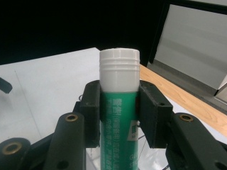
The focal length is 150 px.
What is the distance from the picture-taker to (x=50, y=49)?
896mm

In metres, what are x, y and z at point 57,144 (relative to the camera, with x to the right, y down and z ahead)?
(-0.020, 0.021, 0.054)

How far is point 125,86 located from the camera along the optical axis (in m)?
0.092

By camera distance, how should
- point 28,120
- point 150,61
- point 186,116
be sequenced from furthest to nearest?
point 150,61 → point 28,120 → point 186,116

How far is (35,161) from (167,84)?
467 mm

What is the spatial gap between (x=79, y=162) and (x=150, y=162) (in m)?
0.237

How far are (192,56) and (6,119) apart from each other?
1682mm

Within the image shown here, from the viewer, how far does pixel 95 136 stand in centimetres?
7.5

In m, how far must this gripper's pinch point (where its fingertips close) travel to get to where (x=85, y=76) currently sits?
0.334

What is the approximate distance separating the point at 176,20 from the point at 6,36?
1.508m

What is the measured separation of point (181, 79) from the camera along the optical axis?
1.755 meters

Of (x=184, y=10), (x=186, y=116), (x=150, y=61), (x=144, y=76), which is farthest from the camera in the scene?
(x=150, y=61)

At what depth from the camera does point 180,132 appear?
0.063 metres

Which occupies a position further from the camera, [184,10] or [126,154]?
[184,10]

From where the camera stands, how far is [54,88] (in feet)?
1.231

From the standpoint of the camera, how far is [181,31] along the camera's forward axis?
5.201 ft

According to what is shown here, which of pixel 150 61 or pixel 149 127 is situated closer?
pixel 149 127

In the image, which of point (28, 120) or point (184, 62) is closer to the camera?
point (28, 120)

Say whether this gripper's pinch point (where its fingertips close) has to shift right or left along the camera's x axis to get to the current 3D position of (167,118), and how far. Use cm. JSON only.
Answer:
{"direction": "right", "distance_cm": 2.3}

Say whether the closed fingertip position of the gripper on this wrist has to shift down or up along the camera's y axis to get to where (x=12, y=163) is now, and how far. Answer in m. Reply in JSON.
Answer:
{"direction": "down", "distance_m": 0.019}

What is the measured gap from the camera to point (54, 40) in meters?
0.883

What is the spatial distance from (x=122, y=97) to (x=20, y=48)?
2.848 ft

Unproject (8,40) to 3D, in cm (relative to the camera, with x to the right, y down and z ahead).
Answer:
(-51.1, -22.1, 72.2)

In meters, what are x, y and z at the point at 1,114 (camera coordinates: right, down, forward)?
(-0.223, 0.059, 0.293)

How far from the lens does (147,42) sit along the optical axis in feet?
4.600

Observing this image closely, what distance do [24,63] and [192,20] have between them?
1.536 m

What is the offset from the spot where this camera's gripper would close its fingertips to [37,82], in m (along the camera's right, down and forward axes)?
(-0.200, -0.013, 0.275)
